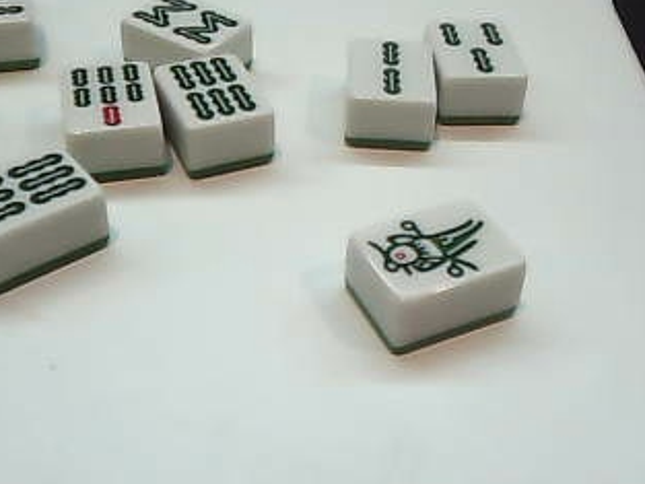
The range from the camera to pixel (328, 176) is 327 mm.
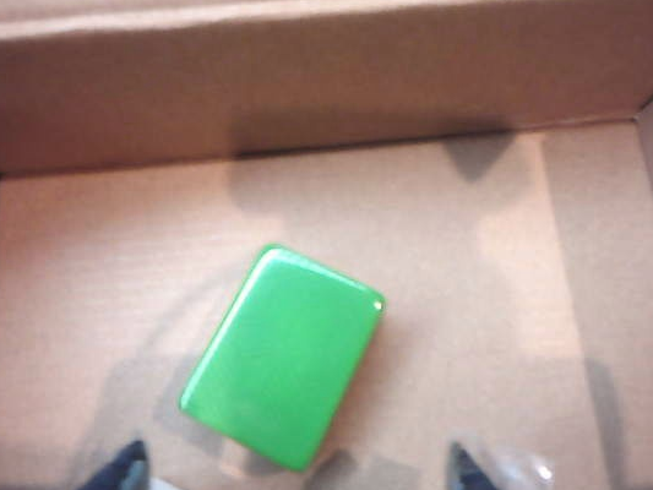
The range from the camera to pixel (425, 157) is 157 mm.
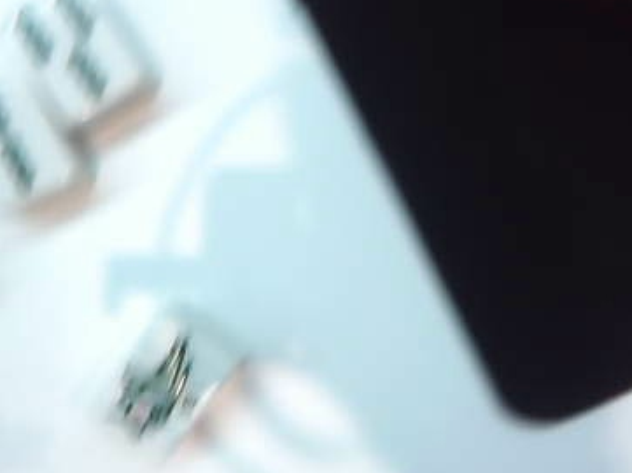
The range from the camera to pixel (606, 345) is 278 mm.
